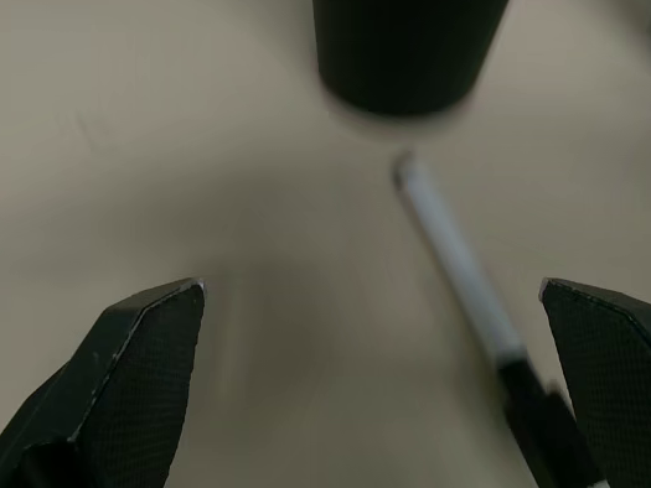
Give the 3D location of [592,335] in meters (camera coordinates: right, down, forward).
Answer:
(0.046, 0.016, 0.083)

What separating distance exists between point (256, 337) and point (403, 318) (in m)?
0.041

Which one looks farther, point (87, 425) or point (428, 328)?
point (428, 328)

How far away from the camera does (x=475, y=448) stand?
115 mm

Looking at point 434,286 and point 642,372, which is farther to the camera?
point 434,286

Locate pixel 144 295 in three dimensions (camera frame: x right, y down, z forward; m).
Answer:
(-0.031, 0.009, 0.085)

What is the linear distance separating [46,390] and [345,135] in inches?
5.31

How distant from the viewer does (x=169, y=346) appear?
0.271 ft

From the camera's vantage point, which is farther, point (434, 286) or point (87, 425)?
point (434, 286)

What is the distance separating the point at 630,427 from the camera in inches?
2.82

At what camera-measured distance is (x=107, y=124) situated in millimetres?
175

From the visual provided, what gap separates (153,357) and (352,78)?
0.123 metres

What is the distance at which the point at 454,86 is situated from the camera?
165 millimetres

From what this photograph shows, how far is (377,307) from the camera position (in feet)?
0.453

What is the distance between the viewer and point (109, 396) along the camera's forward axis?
6.3cm

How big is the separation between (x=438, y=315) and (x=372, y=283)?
21 millimetres

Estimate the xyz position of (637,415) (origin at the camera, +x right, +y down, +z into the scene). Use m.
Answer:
(0.046, 0.025, 0.070)

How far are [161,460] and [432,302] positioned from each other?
0.087 metres

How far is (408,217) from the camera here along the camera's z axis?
15.6 cm

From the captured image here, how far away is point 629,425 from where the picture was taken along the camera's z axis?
2.83 inches

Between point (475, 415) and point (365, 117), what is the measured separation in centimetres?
11.0
